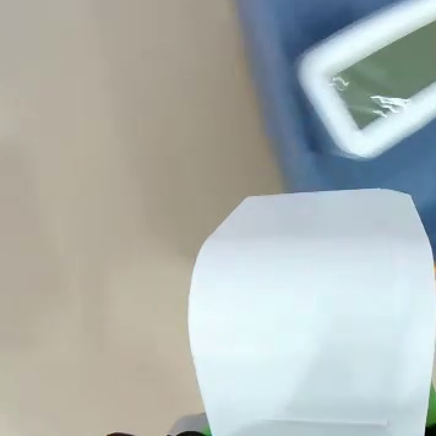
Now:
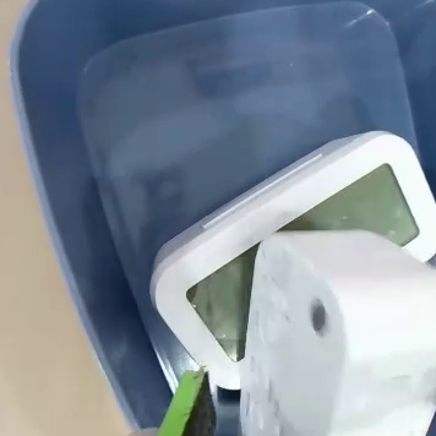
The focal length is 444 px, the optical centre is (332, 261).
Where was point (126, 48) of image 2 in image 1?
out of view
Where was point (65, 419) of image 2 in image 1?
[197, 229]
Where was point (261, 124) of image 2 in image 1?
out of view
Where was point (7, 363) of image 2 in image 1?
[150, 177]
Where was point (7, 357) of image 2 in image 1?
[151, 171]
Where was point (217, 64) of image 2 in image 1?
out of view
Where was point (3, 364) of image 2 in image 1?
[145, 179]
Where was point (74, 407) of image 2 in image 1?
[207, 216]
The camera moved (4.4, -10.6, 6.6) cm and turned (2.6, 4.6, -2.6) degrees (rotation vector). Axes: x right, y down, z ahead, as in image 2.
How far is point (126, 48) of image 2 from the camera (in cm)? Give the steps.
Match in image 1: out of view, so can't triangulate
Estimated depth: about 18.5 cm
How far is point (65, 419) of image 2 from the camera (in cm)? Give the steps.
Match in image 1: (197, 229)
Lens distortion: too large to triangulate
Estimated depth: about 21.6 cm
